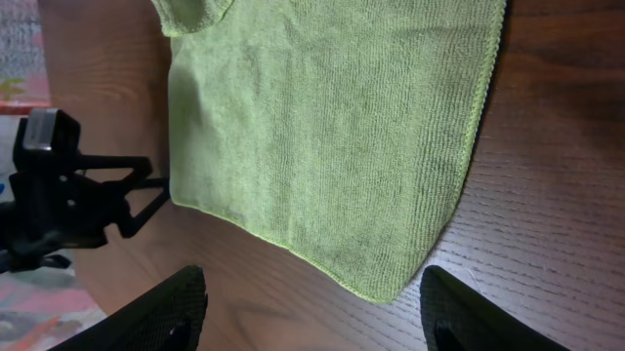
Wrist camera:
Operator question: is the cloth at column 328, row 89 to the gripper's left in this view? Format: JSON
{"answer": false}
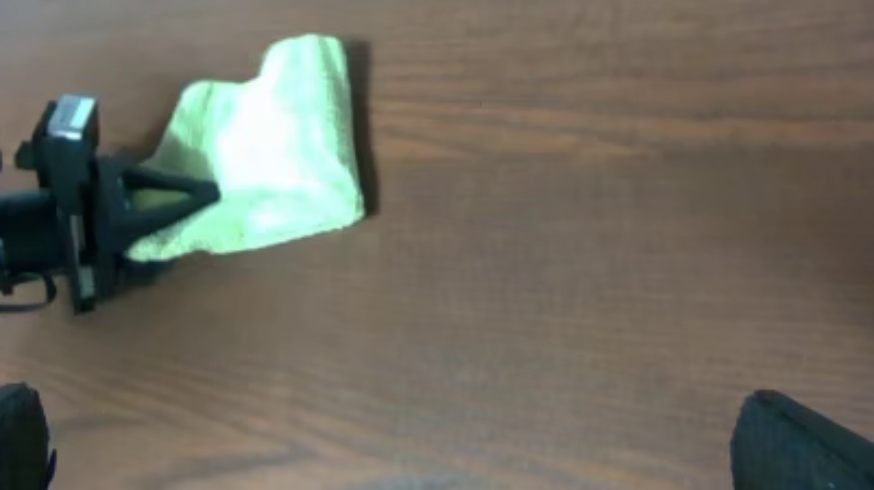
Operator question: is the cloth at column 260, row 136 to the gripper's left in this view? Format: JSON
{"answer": true}
